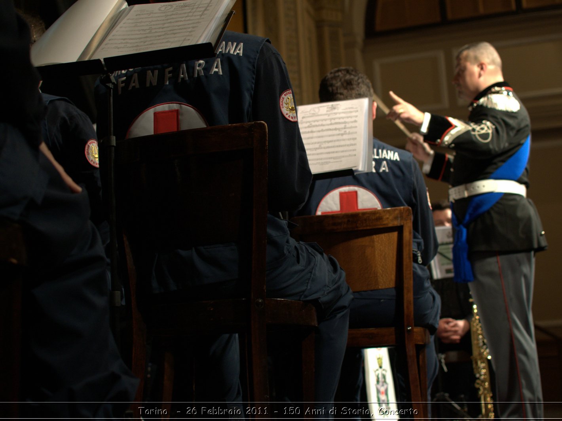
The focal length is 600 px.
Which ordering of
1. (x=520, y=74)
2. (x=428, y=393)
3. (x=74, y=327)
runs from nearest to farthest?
(x=74, y=327) < (x=428, y=393) < (x=520, y=74)

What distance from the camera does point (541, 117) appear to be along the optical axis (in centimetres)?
720

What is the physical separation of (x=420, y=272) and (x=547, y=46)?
6208mm

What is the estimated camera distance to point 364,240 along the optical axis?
1970 millimetres

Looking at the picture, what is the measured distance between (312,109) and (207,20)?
0.97 metres

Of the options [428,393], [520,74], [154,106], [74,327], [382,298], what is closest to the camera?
[74,327]

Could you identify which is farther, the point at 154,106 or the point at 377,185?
the point at 377,185

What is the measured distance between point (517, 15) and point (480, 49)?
16.3 feet

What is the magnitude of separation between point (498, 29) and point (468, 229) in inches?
219

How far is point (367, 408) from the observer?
3004 millimetres

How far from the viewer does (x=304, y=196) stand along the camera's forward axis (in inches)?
62.1

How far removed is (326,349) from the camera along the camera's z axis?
1671 millimetres

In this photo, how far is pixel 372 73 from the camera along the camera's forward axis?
793cm

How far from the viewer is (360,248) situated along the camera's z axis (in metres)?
1.98

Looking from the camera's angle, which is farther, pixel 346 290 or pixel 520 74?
pixel 520 74

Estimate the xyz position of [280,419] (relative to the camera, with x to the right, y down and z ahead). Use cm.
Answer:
(0, 58, 165)

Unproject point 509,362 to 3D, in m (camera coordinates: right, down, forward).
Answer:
(1.01, 0.67, 2.64)

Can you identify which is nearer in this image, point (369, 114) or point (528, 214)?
point (369, 114)

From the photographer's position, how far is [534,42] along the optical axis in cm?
738

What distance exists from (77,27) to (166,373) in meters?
1.02

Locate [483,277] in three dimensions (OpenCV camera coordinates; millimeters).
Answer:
(946, 312, 2795)

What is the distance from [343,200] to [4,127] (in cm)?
179

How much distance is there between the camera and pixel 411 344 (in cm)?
198
